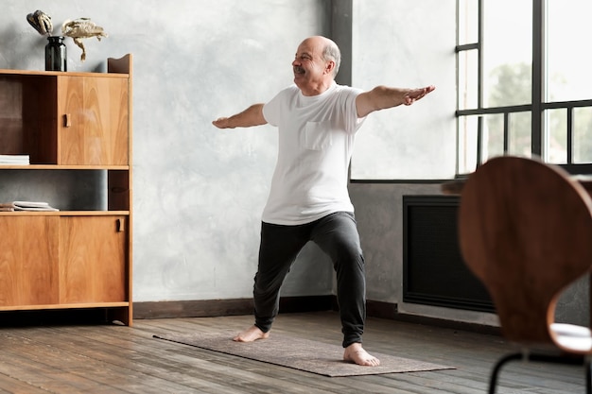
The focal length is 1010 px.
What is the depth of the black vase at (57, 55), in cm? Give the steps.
Endpoints: (56, 35), (55, 71)
Real size: about 19.9 cm
Size in the image = sqrt((56 - 55)^2 + (71 - 35)^2) = 36 px
Depth = focal length * real size / size in the image = 1010 * 19.9 / 36 = 558.3 cm
